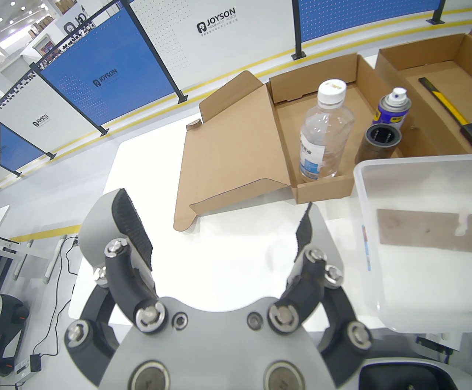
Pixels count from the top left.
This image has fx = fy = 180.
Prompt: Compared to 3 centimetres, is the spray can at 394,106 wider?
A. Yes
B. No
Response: A

